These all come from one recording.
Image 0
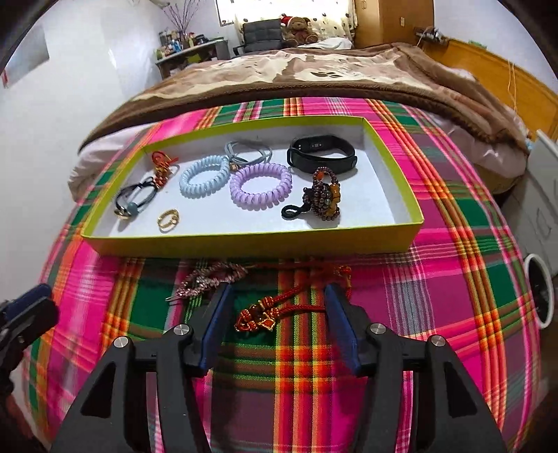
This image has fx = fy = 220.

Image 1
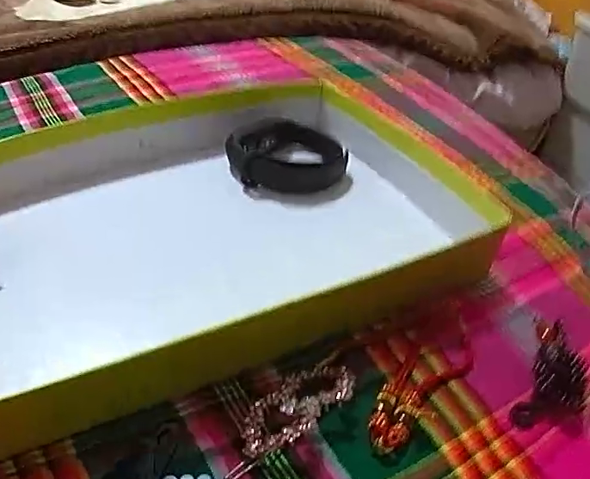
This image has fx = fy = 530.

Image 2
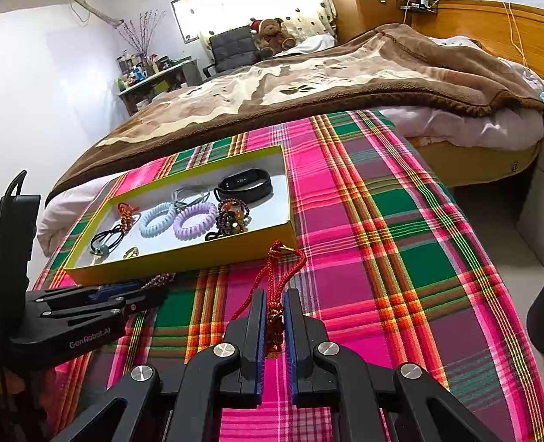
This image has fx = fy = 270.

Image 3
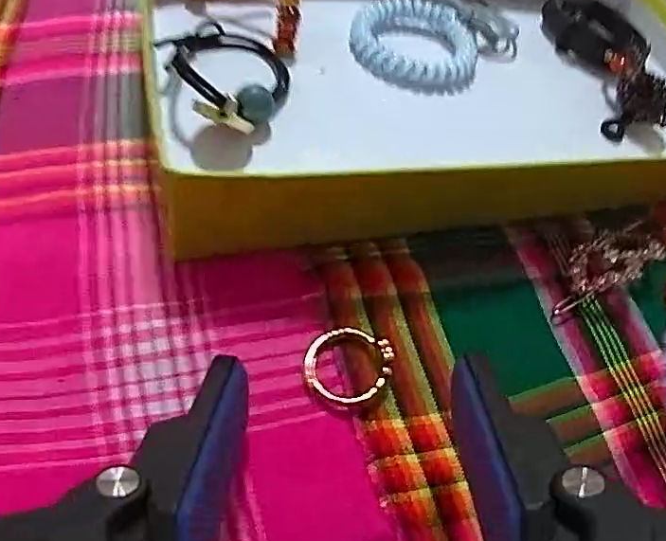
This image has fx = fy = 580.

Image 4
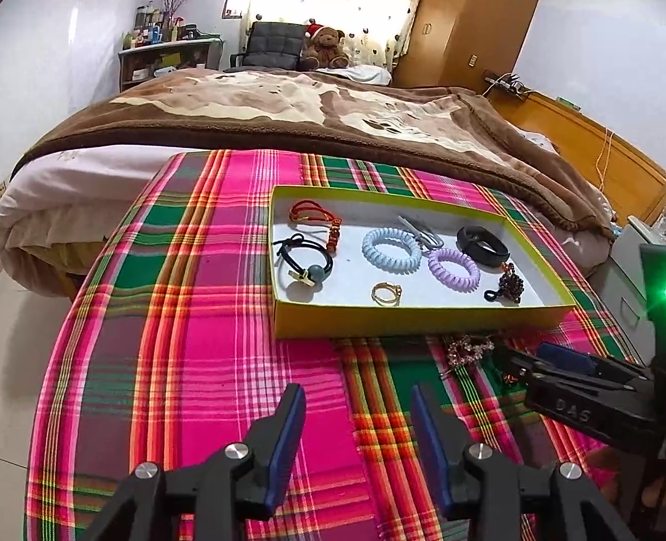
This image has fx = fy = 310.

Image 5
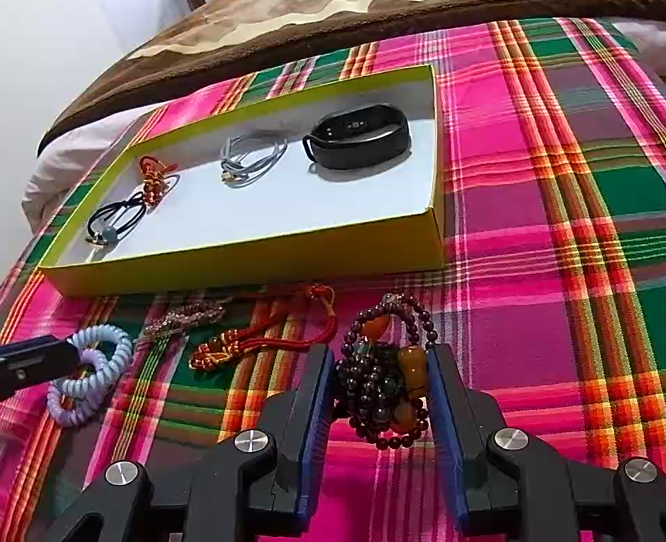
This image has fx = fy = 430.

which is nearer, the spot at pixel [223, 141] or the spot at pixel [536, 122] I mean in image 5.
The spot at pixel [536, 122] is the nearer one.

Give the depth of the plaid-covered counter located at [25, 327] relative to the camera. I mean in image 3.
Maybe 0.137 m.

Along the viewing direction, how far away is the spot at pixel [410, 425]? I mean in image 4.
Approximately 0.163 m.

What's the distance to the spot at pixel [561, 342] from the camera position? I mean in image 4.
Roughly 0.243 m.

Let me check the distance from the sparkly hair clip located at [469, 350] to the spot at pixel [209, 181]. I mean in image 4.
I get 0.317 m.

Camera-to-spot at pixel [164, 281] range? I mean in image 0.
I'd say 0.143 m.

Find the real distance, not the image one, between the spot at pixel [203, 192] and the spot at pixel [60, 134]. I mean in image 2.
It's about 1.811 m.

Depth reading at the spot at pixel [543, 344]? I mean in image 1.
About 0.205 m.

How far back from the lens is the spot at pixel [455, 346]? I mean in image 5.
0.160 m from the camera.

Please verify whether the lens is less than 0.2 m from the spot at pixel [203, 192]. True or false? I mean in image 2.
false

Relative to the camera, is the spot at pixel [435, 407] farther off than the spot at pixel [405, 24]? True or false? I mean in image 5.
false

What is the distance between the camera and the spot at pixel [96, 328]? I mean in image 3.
About 0.141 m from the camera.

